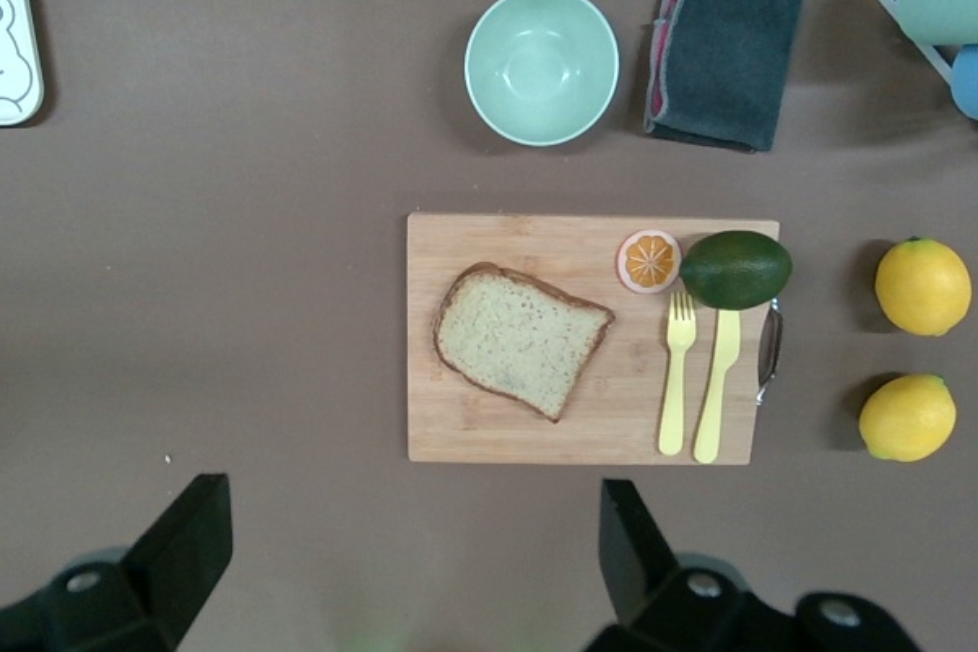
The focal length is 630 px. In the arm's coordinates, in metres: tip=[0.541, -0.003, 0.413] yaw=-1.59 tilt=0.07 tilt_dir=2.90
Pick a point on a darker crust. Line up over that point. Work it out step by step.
Darker crust: pixel (484, 269)
Going straight down, the gripper lands at: (452, 248)
Error right in the image ≈ 0.028 m
Error up in the image ≈ -0.016 m
Image right, in the arm's axes = (cos(yaw), sin(yaw)) = (cos(-1.59), sin(-1.59)) = (-0.019, -1.000)
Image up, in the arm's axes = (-sin(yaw), cos(yaw)) = (1.000, -0.019)
Move = error right * image right + error up * image up = 0.028 * (-0.019, -1.000) + (-0.016) * (1.000, -0.019) = (-0.017, -0.028) m
Goal = tip + move = (0.541, -0.003) + (-0.017, -0.028) = (0.524, -0.031) m
Length of the move = sqrt((-0.017)^2 + (-0.028)^2) = 0.033 m
Lined up already (within 0.02 m)? 0.033 >= 0.02, so no
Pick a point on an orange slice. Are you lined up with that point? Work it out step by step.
Orange slice: pixel (650, 254)
Going straight down, the gripper lands at: (452, 248)
Error right in the image ≈ 0.174 m
Error up in the image ≈ -0.006 m
Image right, in the arm's axes = (cos(yaw), sin(yaw)) = (cos(-1.59), sin(-1.59)) = (-0.019, -1.000)
Image up, in the arm's axes = (-sin(yaw), cos(yaw)) = (1.000, -0.019)
Move = error right * image right + error up * image up = 0.174 * (-0.019, -1.000) + (-0.006) * (1.000, -0.019) = (-0.009, -0.174) m
Goal = tip + move = (0.541, -0.003) + (-0.009, -0.174) = (0.532, -0.177) m
Length of the move = sqrt((-0.009)^2 + (-0.174)^2) = 0.174 m
Lined up (within 0.02 m)? 0.174 >= 0.02, so no
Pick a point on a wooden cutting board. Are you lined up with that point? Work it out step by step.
Wooden cutting board: pixel (460, 423)
Going straight down, the gripper lands at: (452, 248)
Error right in the image ≈ 0.005 m
Error up in the image ≈ -0.169 m
Image right, in the arm's axes = (cos(yaw), sin(yaw)) = (cos(-1.59), sin(-1.59)) = (-0.019, -1.000)
Image up, in the arm's axes = (-sin(yaw), cos(yaw)) = (1.000, -0.019)
Move = error right * image right + error up * image up = 0.005 * (-0.019, -1.000) + (-0.169) * (1.000, -0.019) = (-0.169, -0.002) m
Goal = tip + move = (0.541, -0.003) + (-0.169, -0.002) = (0.372, -0.005) m
Length of the move = sqrt((-0.169)^2 + (-0.002)^2) = 0.169 m
Lined up (within 0.02 m)? 0.169 >= 0.02, so no
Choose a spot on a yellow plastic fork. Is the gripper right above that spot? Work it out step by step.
Yellow plastic fork: pixel (679, 311)
Going straight down, the gripper lands at: (452, 248)
Error right in the image ≈ 0.203 m
Error up in the image ≈ -0.057 m
Image right, in the arm's axes = (cos(yaw), sin(yaw)) = (cos(-1.59), sin(-1.59)) = (-0.019, -1.000)
Image up, in the arm's axes = (-sin(yaw), cos(yaw)) = (1.000, -0.019)
Move = error right * image right + error up * image up = 0.203 * (-0.019, -1.000) + (-0.057) * (1.000, -0.019) = (-0.061, -0.202) m
Goal = tip + move = (0.541, -0.003) + (-0.061, -0.202) = (0.480, -0.205) m
Length of the move = sqrt((-0.061)^2 + (-0.202)^2) = 0.211 m
Lined up (within 0.02 m)? 0.211 >= 0.02, so no
